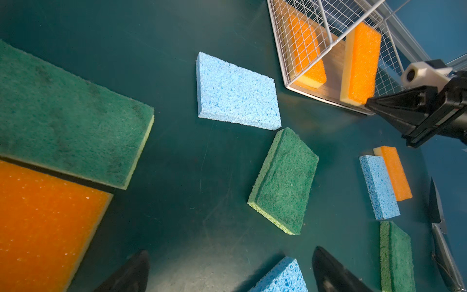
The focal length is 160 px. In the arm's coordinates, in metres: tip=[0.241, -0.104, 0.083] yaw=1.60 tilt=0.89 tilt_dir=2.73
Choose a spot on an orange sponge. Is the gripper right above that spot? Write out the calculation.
Orange sponge: at (52, 211)
Spot straight below the gripper: (196, 232)
Offset right in the image: about -0.099 m
Offset up in the image: about 0.019 m
Image right, in the arm's axes = (cos(yaw), sin(yaw)) = (cos(1.60), sin(1.60)) = (-0.029, 1.000)
Image up, in the arm's axes = (-sin(yaw), cos(yaw)) = (-1.000, -0.029)
Move = offset right * image right + offset up * image up = -0.099 * (-0.029, 1.000) + 0.019 * (-1.000, -0.029) = (-0.016, -0.100) m
New position = tip + move = (0.241, -0.104) + (-0.016, -0.100) = (0.225, -0.204) m
Length of the move = sqrt((-0.016)^2 + (-0.100)^2) = 0.101 m
Lined up (within 0.02 m)? 0.101 >= 0.02, so no
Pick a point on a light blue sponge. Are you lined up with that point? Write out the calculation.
Light blue sponge: at (282, 279)
Spot straight below the gripper: (196, 232)
Offset right in the image: about 0.092 m
Offset up in the image: about -0.046 m
Image right, in the arm's axes = (cos(yaw), sin(yaw)) = (cos(1.60), sin(1.60)) = (-0.029, 1.000)
Image up, in the arm's axes = (-sin(yaw), cos(yaw)) = (-1.000, -0.029)
Move = offset right * image right + offset up * image up = 0.092 * (-0.029, 1.000) + (-0.046) * (-1.000, -0.029) = (0.043, 0.093) m
New position = tip + move = (0.241, -0.104) + (0.043, 0.093) = (0.284, -0.011) m
Length of the move = sqrt(0.043^2 + 0.093^2) = 0.102 m
Lined up (within 0.02 m)? 0.102 >= 0.02, so no
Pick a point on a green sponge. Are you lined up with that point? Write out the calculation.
Green sponge: at (279, 195)
Spot straight below the gripper: (196, 232)
Offset right in the image: about 0.090 m
Offset up in the image: about 0.034 m
Image right, in the arm's axes = (cos(yaw), sin(yaw)) = (cos(1.60), sin(1.60)) = (-0.029, 1.000)
Image up, in the arm's axes = (-sin(yaw), cos(yaw)) = (-1.000, -0.029)
Move = offset right * image right + offset up * image up = 0.090 * (-0.029, 1.000) + 0.034 * (-1.000, -0.029) = (-0.037, 0.089) m
New position = tip + move = (0.241, -0.104) + (-0.037, 0.089) = (0.204, -0.015) m
Length of the move = sqrt((-0.037)^2 + 0.089^2) = 0.096 m
Lined up (within 0.02 m)? 0.096 >= 0.02, so no
